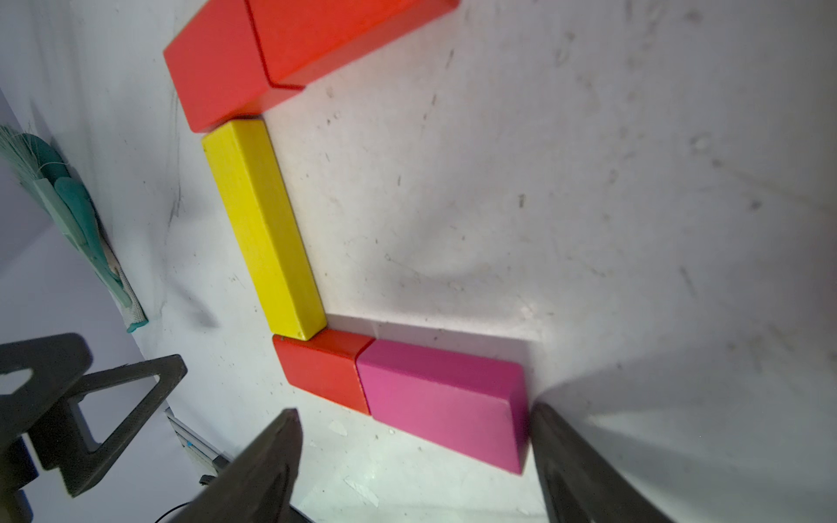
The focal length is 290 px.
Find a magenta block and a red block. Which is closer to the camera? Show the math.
Magenta block: at (451, 398), depth ≈ 9.4 cm
Red block: at (318, 362), depth ≈ 13.2 cm
Depths: 9.4 < 13.2
Closer: magenta block
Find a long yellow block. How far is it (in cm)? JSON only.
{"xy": [236, 146], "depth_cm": 11.1}
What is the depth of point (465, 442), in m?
0.098
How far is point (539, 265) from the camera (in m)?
0.080
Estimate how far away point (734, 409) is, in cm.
6.7
